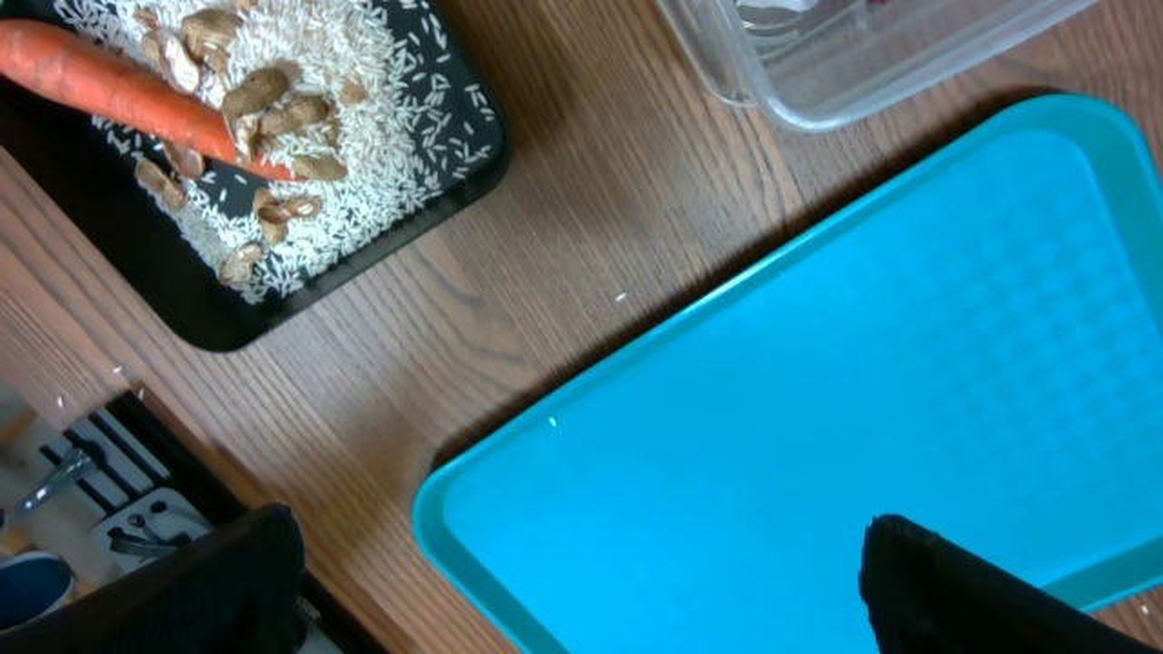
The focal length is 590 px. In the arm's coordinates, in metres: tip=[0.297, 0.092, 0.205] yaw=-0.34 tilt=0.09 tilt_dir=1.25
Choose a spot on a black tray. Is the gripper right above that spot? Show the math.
Black tray: pixel (49, 137)
Going straight down, the gripper lands at: (584, 244)
Offset right in the picture ≈ -0.251 m
Offset up in the picture ≈ 0.049 m
Picture right, in the arm's axes = (cos(yaw), sin(yaw)) = (cos(-0.34), sin(-0.34)) = (0.943, -0.333)
Picture up, in the arm's axes = (-sin(yaw), cos(yaw)) = (0.333, 0.943)
Move = offset right × picture right + offset up × picture up = -0.251 × (0.943, -0.333) + 0.049 × (0.333, 0.943) = (-0.220, 0.130) m
New position = tip + move = (0.297, 0.092) + (-0.220, 0.130) = (0.077, 0.222) m
Distance to move = √((-0.220)² + 0.130²) = 0.256 m
Lined up (within 0.02 m)? 0.256 ≥ 0.02, so no
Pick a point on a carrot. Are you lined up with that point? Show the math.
Carrot: pixel (62, 66)
Going straight down, the gripper lands at: (584, 244)
Offset right in the picture ≈ -0.220 m
Offset up in the picture ≈ 0.079 m
Picture right, in the arm's axes = (cos(yaw), sin(yaw)) = (cos(-0.34), sin(-0.34)) = (0.943, -0.333)
Picture up, in the arm's axes = (-sin(yaw), cos(yaw)) = (0.333, 0.943)
Move = offset right × picture right + offset up × picture up = -0.220 × (0.943, -0.333) + 0.079 × (0.333, 0.943) = (-0.181, 0.148) m
New position = tip + move = (0.297, 0.092) + (-0.181, 0.148) = (0.116, 0.240) m
Distance to move = √((-0.181)² + 0.148²) = 0.234 m
Lined up (within 0.02 m)? 0.234 ≥ 0.02, so no
